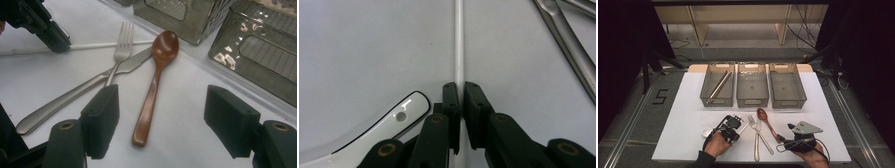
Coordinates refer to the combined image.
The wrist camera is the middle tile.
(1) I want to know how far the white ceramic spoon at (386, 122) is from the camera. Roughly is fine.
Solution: Roughly 10 centimetres
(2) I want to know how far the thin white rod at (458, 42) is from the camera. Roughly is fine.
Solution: Roughly 11 centimetres
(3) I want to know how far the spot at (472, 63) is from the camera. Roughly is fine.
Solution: Roughly 11 centimetres
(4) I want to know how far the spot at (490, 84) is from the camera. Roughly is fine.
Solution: Roughly 11 centimetres
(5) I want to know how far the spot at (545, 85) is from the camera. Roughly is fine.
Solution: Roughly 11 centimetres
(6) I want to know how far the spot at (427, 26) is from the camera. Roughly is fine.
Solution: Roughly 11 centimetres
